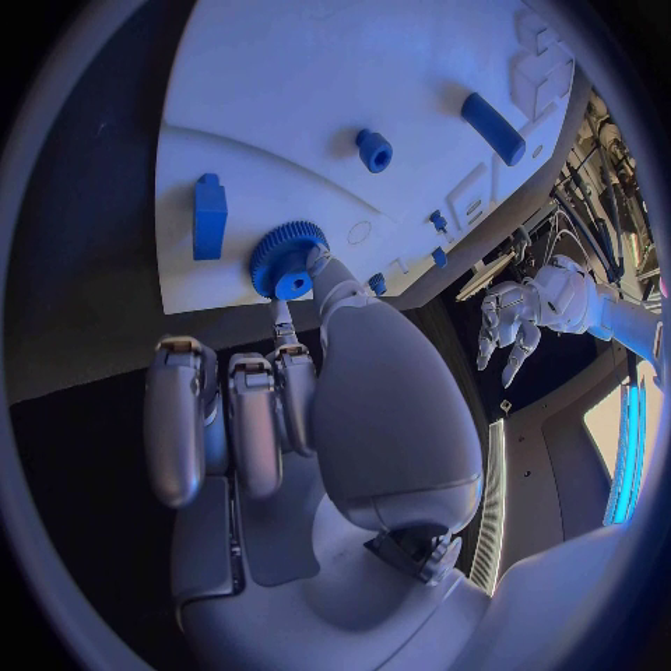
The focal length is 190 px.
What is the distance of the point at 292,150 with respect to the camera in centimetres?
6.3

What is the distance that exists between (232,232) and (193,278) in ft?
0.145

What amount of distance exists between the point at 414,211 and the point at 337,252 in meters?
0.083

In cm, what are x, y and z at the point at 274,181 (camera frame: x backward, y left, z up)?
(-8.1, 2.8, 6.3)

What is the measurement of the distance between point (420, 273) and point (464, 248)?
138 mm

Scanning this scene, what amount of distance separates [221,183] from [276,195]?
3.0 cm

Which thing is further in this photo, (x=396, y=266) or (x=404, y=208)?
(x=396, y=266)

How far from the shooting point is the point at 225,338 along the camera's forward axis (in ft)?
0.701

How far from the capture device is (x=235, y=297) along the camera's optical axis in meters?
0.153

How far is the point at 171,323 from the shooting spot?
0.132m

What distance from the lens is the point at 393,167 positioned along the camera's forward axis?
93 mm

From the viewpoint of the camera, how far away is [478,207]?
0.593ft

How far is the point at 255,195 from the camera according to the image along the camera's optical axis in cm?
8.3

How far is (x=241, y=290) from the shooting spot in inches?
5.81

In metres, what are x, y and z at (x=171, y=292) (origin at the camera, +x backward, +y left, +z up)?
(-0.105, 0.114, 0.024)

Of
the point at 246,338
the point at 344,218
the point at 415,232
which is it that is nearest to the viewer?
the point at 344,218

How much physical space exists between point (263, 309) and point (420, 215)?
0.610 feet

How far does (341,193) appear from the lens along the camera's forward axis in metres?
0.108

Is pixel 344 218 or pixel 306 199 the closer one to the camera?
pixel 306 199

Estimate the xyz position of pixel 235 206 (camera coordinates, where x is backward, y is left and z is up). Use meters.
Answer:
(-0.082, 0.049, 0.054)

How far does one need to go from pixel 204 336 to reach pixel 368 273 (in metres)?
0.204

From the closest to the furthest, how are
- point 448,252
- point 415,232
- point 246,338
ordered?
1. point 415,232
2. point 246,338
3. point 448,252

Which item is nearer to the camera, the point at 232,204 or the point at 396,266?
the point at 232,204
